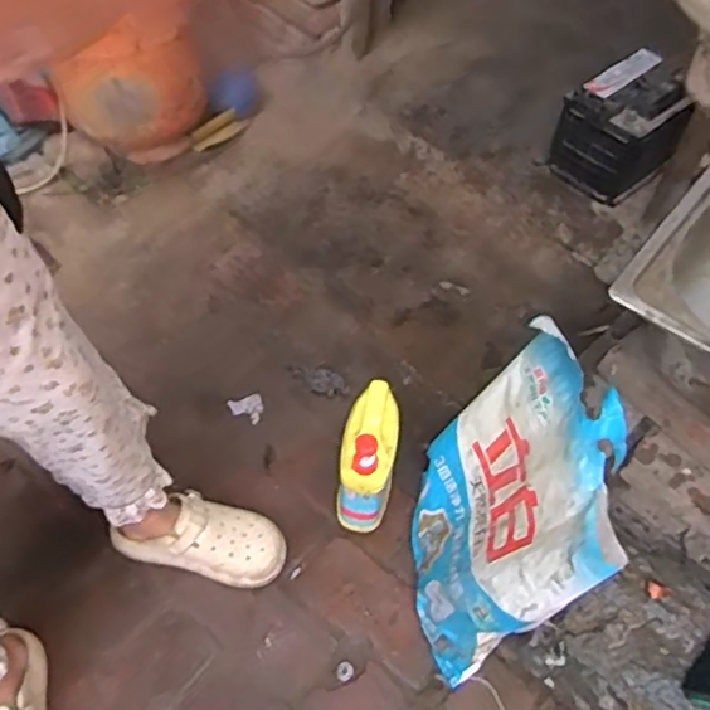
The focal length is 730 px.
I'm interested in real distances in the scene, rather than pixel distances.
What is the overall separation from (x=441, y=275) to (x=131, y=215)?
63.9 cm

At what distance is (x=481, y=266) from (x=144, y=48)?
767 millimetres

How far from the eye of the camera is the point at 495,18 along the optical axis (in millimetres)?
1961

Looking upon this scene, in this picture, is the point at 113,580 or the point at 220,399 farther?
the point at 220,399

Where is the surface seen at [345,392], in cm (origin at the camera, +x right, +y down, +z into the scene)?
(-1.6, 6.3, 124.3)

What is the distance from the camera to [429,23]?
6.653ft

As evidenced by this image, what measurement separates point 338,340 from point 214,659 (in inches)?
22.57

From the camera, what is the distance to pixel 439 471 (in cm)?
103.3

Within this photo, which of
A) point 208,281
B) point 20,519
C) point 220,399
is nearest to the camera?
point 20,519

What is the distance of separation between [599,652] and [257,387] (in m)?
0.67

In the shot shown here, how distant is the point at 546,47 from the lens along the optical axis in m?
1.87

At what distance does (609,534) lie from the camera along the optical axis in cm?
75.5

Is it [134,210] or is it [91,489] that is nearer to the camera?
[91,489]

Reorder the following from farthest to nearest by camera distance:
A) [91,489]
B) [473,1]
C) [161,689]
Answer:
1. [473,1]
2. [161,689]
3. [91,489]

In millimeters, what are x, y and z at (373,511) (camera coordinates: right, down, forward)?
(25, 219, 1017)

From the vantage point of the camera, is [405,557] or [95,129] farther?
[95,129]

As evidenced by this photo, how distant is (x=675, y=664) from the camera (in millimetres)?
835

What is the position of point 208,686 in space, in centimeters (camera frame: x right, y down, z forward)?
(-19.2, 43.4, 95.5)

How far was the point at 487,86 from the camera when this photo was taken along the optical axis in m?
1.66

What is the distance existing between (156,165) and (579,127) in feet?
2.87

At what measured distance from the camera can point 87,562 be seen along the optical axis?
1.04m

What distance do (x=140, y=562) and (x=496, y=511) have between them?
0.51 m

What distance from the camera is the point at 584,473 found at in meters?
0.80
